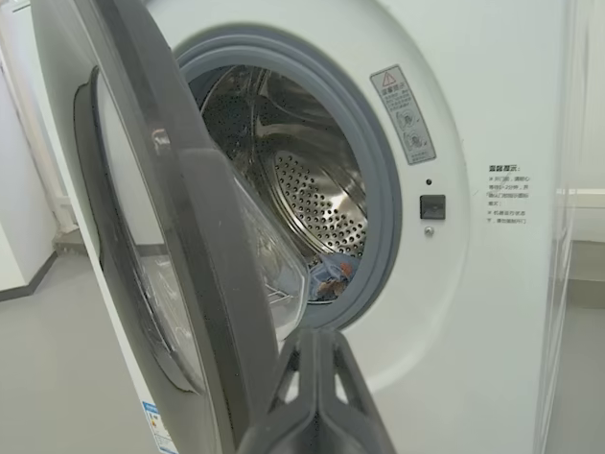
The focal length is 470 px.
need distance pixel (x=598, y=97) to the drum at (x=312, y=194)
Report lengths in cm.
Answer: They're about 62.8 cm apart.
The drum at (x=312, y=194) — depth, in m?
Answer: Estimated at 0.799 m.
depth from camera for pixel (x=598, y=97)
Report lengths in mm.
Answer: Looks like 949 mm.
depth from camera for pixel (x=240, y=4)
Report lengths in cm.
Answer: 41.5 cm or so.
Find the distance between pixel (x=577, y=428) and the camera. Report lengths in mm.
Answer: Roughly 698 mm.
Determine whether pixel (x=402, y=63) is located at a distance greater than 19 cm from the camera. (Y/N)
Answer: Y
